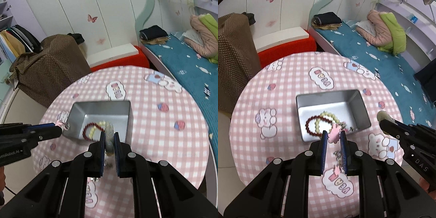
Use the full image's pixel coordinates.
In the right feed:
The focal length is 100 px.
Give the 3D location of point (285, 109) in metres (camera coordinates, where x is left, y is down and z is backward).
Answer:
(0.105, 0.002, -0.249)

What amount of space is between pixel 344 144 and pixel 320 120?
6.45 inches

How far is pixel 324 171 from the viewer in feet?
0.682

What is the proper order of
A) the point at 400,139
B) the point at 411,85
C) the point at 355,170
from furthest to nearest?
the point at 411,85
the point at 400,139
the point at 355,170

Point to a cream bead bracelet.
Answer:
[328,117]

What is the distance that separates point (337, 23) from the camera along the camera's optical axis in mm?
926

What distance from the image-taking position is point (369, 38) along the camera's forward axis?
98.6 cm

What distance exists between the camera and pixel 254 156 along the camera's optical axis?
18.6 centimetres

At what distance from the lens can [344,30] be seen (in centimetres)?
103.4

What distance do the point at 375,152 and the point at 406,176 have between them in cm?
23.0

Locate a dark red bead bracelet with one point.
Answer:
[310, 125]

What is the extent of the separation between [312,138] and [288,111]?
91 millimetres

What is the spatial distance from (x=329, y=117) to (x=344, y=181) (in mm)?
170

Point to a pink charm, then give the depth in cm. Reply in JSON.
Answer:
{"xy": [334, 135], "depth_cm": 12.1}

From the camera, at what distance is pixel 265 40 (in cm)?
78.3

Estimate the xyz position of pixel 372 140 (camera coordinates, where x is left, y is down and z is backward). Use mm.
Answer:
(-127, 89, -259)

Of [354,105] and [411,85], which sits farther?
[411,85]

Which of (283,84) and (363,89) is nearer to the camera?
(283,84)

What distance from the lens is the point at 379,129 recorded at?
0.276 m

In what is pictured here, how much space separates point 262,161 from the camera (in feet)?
0.611
